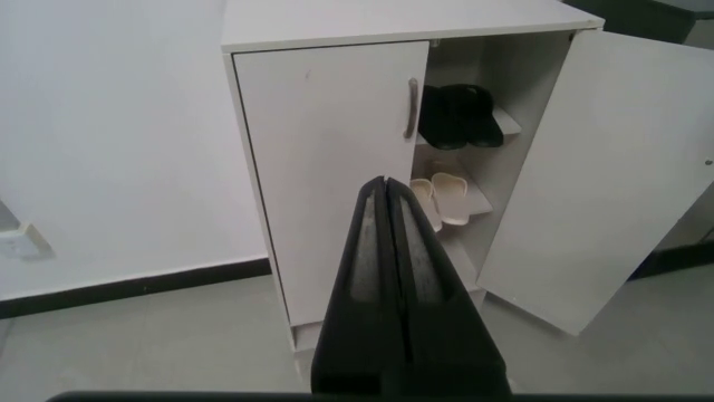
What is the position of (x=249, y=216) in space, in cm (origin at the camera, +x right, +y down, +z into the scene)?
(-31.3, 3.1, 108.1)

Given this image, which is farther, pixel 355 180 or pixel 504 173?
pixel 504 173

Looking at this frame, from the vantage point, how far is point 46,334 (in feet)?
3.599

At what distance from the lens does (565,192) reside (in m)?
0.752

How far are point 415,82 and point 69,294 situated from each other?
121.8 centimetres

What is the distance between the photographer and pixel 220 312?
1.160 m

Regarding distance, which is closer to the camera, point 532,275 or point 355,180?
point 355,180

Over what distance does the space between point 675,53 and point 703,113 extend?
107 mm

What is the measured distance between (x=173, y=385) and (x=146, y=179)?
0.534 metres

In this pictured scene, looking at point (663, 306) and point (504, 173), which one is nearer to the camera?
point (504, 173)

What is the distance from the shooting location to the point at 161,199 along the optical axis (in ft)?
3.222

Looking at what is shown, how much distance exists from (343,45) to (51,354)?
122.1cm

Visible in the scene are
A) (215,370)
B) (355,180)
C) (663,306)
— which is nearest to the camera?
(355,180)

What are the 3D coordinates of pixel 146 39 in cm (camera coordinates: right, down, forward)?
(-42.1, -33.5, 73.2)

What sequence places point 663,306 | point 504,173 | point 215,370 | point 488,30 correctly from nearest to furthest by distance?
point 488,30 → point 504,173 → point 215,370 → point 663,306

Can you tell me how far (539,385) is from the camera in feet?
3.373

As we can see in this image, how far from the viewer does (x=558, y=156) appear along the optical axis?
720 millimetres

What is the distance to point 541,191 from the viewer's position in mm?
782

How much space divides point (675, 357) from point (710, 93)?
0.962 metres

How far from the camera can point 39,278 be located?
1068mm

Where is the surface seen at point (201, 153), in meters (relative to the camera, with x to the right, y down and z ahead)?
(-0.386, -0.131, 0.915)

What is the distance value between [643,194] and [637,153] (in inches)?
3.41

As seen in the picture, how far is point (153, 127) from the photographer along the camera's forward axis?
846 millimetres
